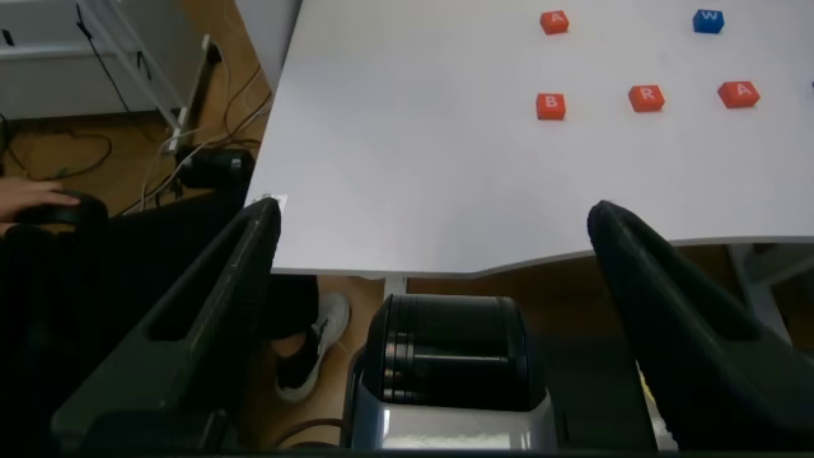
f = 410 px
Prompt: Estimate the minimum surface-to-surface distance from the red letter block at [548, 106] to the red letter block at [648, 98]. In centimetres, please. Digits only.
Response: 9

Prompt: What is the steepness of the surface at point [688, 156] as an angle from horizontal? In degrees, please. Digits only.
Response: 0

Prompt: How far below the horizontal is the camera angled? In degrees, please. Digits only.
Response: 60

